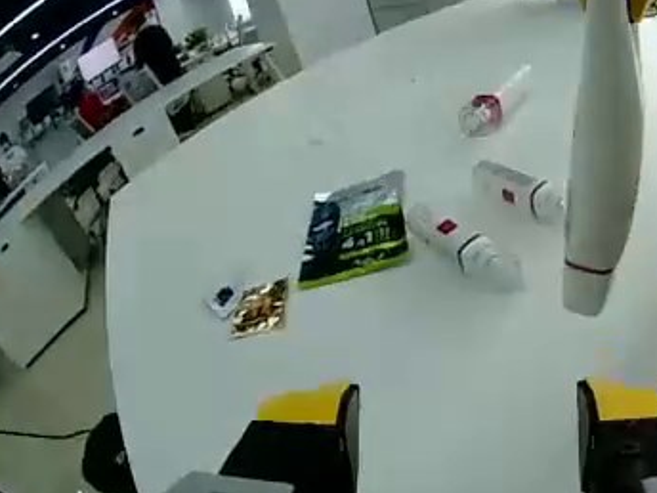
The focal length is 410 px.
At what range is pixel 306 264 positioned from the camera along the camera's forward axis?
16.59 inches

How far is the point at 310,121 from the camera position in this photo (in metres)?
0.76

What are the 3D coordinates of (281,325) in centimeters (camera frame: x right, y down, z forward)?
(-4.6, 7.3, 37.4)

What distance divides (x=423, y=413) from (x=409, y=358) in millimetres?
48

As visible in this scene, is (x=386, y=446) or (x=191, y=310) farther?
(x=191, y=310)

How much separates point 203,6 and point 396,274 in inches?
252.20

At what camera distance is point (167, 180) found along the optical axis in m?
0.88

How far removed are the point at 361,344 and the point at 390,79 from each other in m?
0.63

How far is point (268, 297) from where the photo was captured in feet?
1.35

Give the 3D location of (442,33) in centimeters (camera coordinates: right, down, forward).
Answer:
(28.2, -58.2, 96.2)

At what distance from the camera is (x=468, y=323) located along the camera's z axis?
0.28 meters

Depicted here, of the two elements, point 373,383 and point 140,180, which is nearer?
point 373,383

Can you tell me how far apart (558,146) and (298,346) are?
0.35 meters

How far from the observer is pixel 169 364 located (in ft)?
1.32

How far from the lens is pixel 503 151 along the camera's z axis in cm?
42.6

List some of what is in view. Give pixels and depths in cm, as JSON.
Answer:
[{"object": "tabletop", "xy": [403, 367], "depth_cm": 28.4}, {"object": "white tube", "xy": [604, 127], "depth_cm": 10.6}]

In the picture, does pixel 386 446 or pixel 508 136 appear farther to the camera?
pixel 508 136

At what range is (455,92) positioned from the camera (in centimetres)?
60.8
